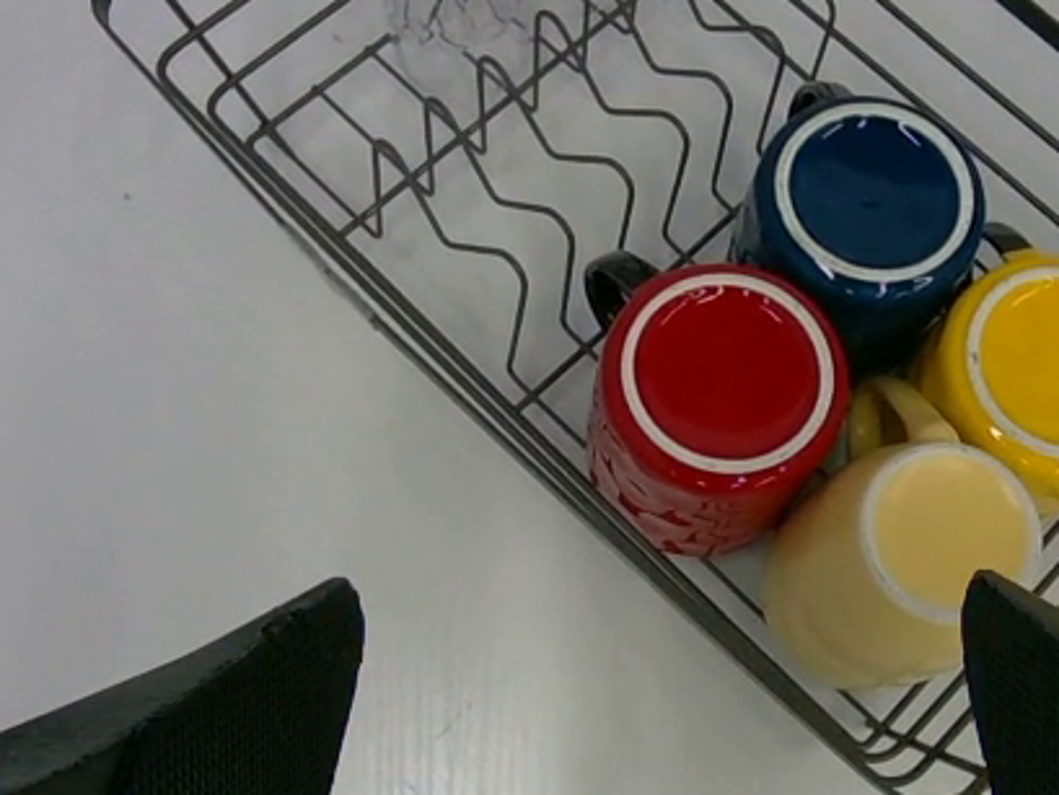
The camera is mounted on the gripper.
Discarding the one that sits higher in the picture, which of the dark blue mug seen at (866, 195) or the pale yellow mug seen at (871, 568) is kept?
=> The pale yellow mug
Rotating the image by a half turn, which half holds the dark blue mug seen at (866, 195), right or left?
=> Left
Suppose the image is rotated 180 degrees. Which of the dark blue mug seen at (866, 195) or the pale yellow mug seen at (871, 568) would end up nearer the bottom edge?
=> The dark blue mug
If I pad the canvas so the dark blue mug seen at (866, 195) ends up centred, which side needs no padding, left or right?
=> Left
